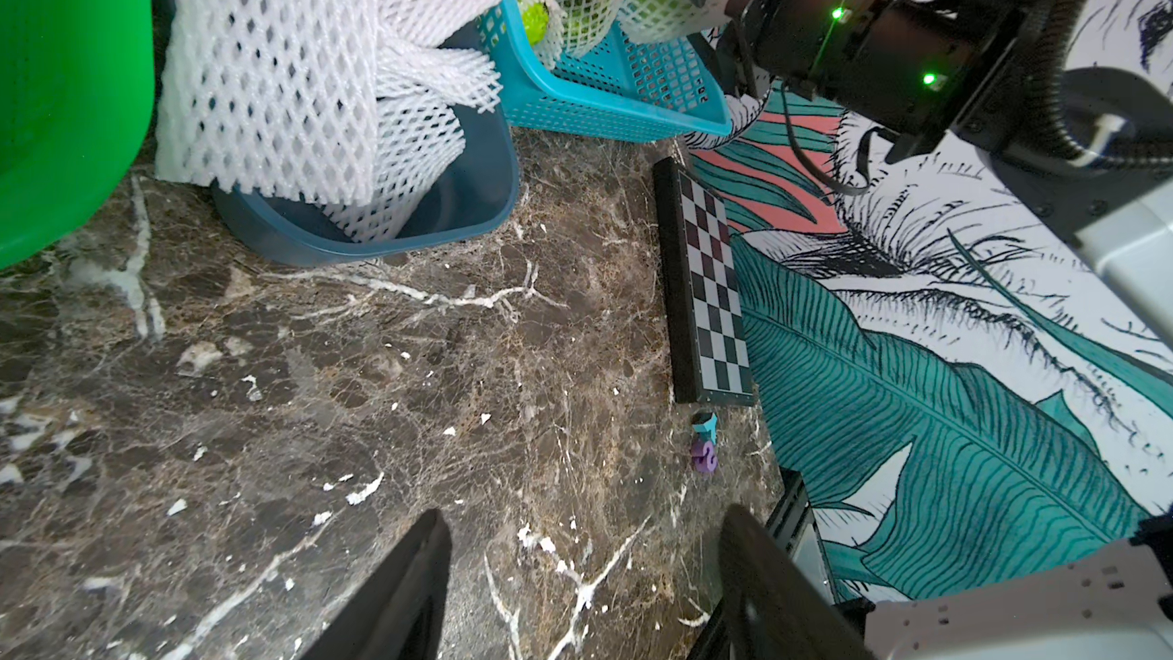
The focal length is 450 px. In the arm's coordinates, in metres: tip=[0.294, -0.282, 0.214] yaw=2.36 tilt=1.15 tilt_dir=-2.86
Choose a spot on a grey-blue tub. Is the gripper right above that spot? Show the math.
Grey-blue tub: at (436, 216)
Where the gripper would land: (275, 519)
Offset right in the picture: about 0.047 m
Offset up in the picture: about 0.174 m
Picture right, in the arm's axes = (cos(yaw), sin(yaw)) = (cos(2.36), sin(2.36)) = (-0.710, 0.704)
Picture up, in the arm's axes = (-sin(yaw), cos(yaw)) = (-0.704, -0.710)
Move = offset right * picture right + offset up * picture up = 0.047 * (-0.710, 0.704) + 0.174 * (-0.704, -0.710) = (-0.156, -0.090) m
New position = tip + move = (0.294, -0.282) + (-0.156, -0.090) = (0.138, -0.372) m
Distance to move = sqrt((-0.156)^2 + (-0.090)^2) = 0.180 m
Lined up (within 0.02 m)? 0.180 >= 0.02, so no
